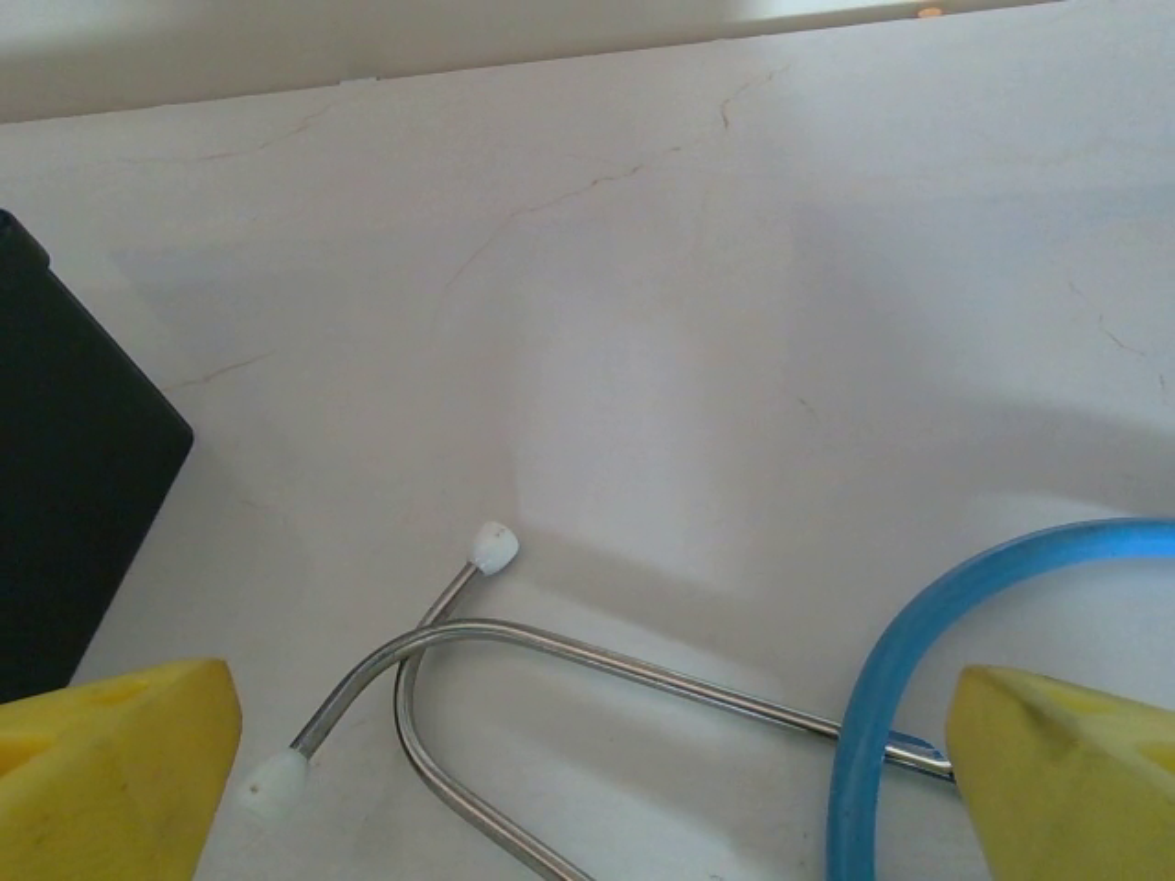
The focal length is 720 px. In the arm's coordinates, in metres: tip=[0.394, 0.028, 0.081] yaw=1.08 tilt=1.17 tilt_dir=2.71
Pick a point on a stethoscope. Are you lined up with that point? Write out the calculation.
Stethoscope: pixel (553, 643)
Going straight down, the gripper lands at: (642, 818)
Error right in the image: about -0.019 m
Error up in the image: about 0.038 m
Image right, in the arm's axes = (cos(yaw), sin(yaw)) = (cos(1.08), sin(1.08)) = (0.471, 0.882)
Image up, in the arm's axes = (-sin(yaw), cos(yaw)) = (-0.882, 0.471)
Move = error right * image right + error up * image up = -0.019 * (0.471, 0.882) + 0.038 * (-0.882, 0.471) = (-0.042, 0.001) m
Goal = tip + move = (0.394, 0.028) + (-0.042, 0.001) = (0.352, 0.029) m
Distance to move = sqrt((-0.042)^2 + 0.001^2) = 0.042 m
Lined up (within 0.02 m)? 0.042 >= 0.02, so no
